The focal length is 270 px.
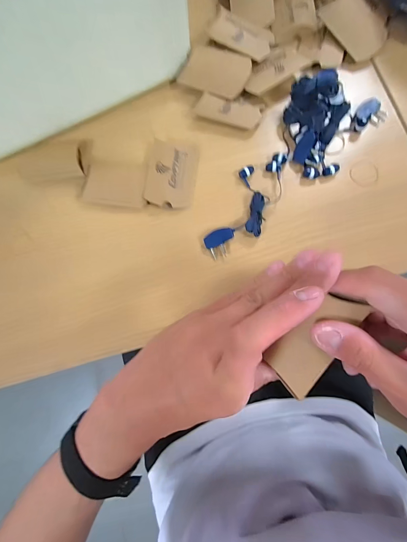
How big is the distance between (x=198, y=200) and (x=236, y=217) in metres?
0.051

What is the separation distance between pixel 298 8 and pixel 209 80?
0.534ft

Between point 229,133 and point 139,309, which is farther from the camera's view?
point 229,133

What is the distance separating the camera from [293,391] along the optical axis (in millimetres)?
180

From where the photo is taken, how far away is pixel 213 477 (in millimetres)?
360

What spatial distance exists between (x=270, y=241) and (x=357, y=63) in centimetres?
27.3

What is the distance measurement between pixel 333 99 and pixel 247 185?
147mm

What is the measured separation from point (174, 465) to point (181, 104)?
50.9cm

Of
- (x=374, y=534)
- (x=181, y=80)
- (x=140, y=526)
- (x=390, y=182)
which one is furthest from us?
(x=140, y=526)

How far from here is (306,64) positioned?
35.5 centimetres

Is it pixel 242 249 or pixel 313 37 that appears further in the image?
pixel 313 37

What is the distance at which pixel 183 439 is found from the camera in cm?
40.9

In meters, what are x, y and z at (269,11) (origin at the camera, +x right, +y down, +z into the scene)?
(0.091, -0.360, 0.375)

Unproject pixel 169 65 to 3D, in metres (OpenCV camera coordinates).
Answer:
(-0.043, -0.264, 0.348)

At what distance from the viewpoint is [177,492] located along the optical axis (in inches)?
14.85

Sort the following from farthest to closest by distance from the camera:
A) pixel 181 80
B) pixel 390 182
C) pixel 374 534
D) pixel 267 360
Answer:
pixel 181 80, pixel 390 182, pixel 374 534, pixel 267 360

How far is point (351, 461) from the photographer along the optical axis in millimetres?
340

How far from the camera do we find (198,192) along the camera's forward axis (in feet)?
1.086

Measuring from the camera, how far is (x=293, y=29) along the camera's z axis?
36.4 cm

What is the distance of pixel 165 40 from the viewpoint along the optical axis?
1.060 ft

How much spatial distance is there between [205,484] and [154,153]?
0.436 metres

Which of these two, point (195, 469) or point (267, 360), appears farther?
point (195, 469)

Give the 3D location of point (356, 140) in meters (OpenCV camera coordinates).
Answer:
(0.193, -0.165, 0.340)
